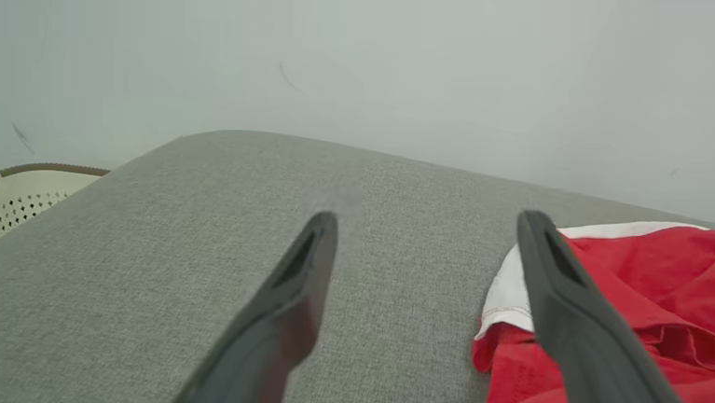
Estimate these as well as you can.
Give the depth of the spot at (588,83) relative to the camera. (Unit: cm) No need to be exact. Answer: Maybe 53 cm.
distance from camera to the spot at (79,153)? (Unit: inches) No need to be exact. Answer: It's 29 in away.
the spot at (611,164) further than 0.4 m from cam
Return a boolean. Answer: true
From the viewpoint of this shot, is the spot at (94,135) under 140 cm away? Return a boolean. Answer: true
